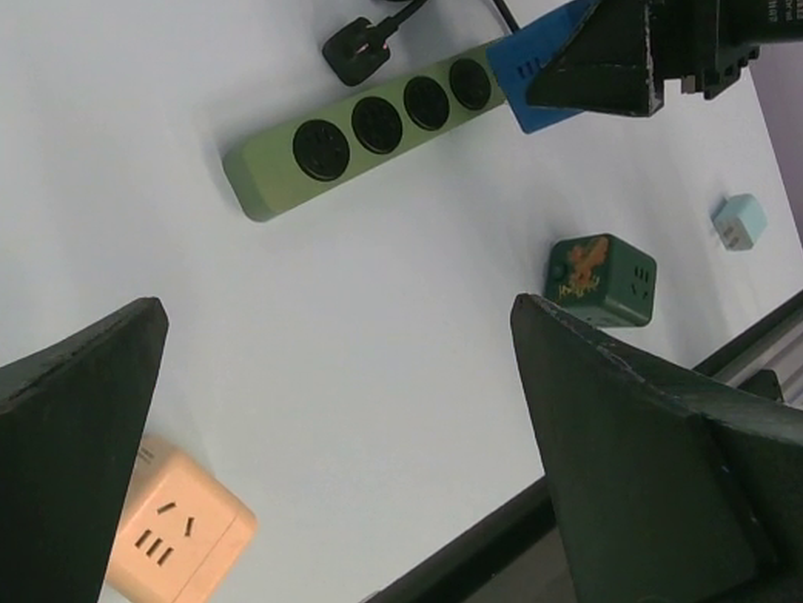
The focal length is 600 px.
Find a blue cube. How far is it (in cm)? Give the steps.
Position in the image: (740, 222)
Edges: (728, 199), (753, 245)
Span in pixels = √((753 − 728)² + (245 − 199)²) = 52 px
True span ≈ 5.2 cm
Depth = focal length × true span ÷ span in pixels = 600 × 5.2 ÷ 52 = 60.0 cm
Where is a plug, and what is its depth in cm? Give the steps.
Position in the image: (356, 50)
Edges: (333, 68), (387, 30)
Span in pixels = √((387 − 333)² + (68 − 30)²) = 66 px
True span ≈ 4.5 cm
Depth = focal length × true span ÷ span in pixels = 600 × 4.5 ÷ 66 = 40.9 cm
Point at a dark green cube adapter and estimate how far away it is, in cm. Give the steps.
Position in the image: (600, 276)
Edges: (547, 276), (653, 284)
Span in pixels = √((653 − 547)² + (284 − 276)²) = 106 px
True span ≈ 7.6 cm
Depth = focal length × true span ÷ span in pixels = 600 × 7.6 ÷ 106 = 43.0 cm
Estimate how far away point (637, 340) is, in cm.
52.1
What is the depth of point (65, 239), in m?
0.303
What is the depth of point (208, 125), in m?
0.351
